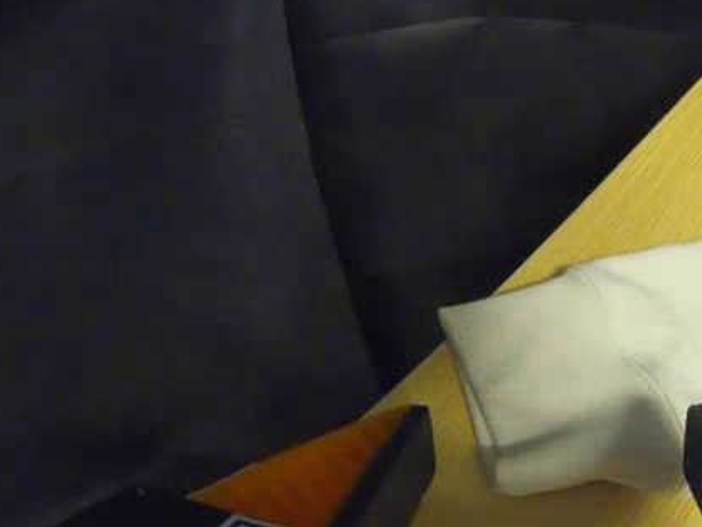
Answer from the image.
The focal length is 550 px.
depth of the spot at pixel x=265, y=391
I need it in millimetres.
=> 586 mm
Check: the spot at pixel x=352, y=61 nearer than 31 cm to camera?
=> no
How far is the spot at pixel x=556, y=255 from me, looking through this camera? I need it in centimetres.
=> 24.0 cm
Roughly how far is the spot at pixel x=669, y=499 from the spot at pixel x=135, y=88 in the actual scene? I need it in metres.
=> 0.435 m
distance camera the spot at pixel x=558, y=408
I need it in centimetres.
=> 17.7 cm
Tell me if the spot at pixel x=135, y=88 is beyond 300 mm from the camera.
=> yes
